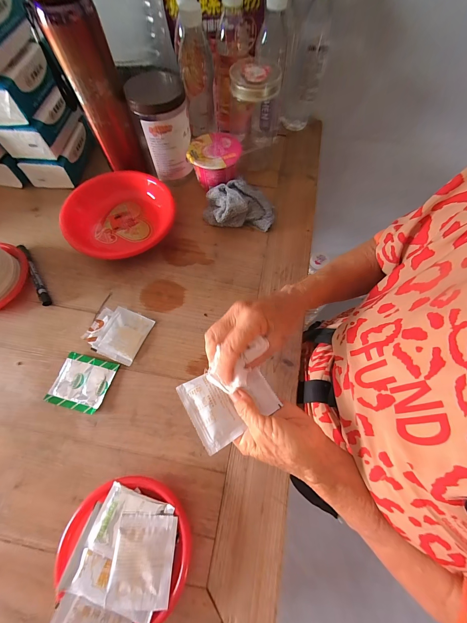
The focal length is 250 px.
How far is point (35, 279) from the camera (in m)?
0.43
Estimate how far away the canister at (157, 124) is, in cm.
46.7
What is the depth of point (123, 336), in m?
0.39
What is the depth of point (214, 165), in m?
0.47
